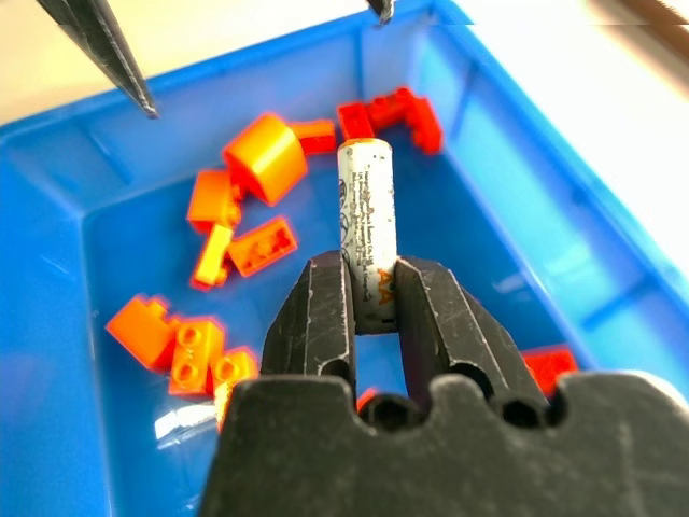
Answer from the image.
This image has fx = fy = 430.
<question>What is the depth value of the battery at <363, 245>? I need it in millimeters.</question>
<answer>100</answer>
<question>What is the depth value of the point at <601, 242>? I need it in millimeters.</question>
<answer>152</answer>
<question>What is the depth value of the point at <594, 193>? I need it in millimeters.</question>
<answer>151</answer>
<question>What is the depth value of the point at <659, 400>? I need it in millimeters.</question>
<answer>54</answer>
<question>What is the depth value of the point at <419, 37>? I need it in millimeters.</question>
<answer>220</answer>
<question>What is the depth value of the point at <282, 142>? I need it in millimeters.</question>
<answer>212</answer>
